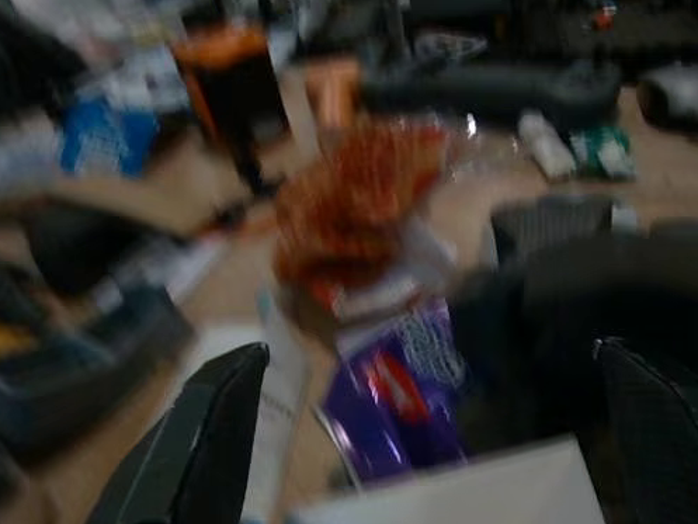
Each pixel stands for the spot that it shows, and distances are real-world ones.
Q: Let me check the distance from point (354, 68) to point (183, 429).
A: 48.0 cm
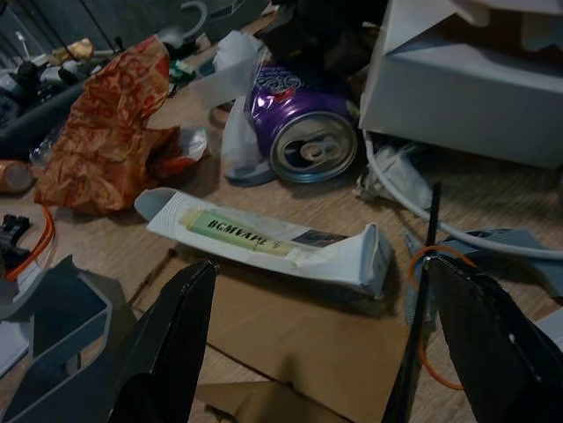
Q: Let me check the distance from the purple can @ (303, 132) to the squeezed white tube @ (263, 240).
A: 7.0 cm
